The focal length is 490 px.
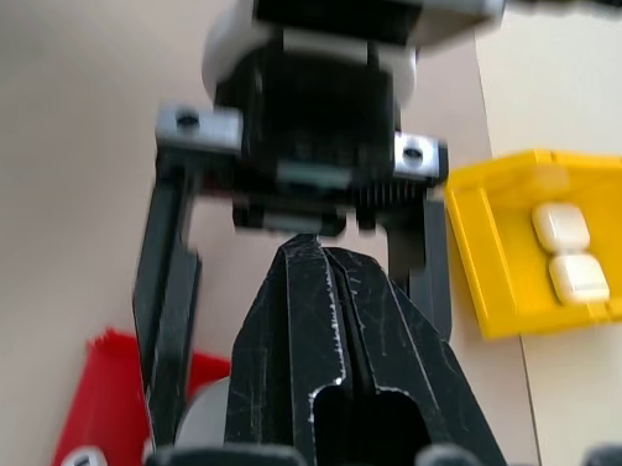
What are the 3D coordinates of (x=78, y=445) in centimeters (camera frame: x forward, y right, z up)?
(20.9, -10.2, -9.3)

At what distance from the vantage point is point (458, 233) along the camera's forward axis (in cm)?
32.3

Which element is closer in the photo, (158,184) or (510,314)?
(158,184)

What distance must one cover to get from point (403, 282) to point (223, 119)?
6.6cm

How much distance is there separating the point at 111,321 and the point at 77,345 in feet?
0.061

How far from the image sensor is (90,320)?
231 millimetres

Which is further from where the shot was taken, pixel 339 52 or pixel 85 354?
pixel 85 354

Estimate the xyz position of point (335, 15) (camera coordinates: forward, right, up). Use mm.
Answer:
(85, 4, 38)

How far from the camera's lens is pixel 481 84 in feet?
1.433

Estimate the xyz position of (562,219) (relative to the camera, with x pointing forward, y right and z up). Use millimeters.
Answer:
(387, 194, 11)

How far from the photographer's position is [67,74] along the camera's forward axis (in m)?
0.270

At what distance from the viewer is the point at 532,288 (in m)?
0.367

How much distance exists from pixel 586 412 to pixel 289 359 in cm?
37.1

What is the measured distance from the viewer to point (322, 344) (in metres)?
0.063

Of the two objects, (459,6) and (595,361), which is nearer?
(459,6)

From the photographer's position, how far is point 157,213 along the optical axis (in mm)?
120

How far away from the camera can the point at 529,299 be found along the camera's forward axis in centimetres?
36.1

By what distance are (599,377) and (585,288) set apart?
0.068 meters

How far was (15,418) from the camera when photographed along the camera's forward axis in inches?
8.01

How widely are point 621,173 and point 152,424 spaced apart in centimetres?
39.9

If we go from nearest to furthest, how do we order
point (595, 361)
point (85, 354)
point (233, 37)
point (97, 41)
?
point (233, 37) < point (85, 354) < point (97, 41) < point (595, 361)

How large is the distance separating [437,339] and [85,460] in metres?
0.192

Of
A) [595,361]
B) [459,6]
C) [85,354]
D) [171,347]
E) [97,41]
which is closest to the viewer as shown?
[459,6]
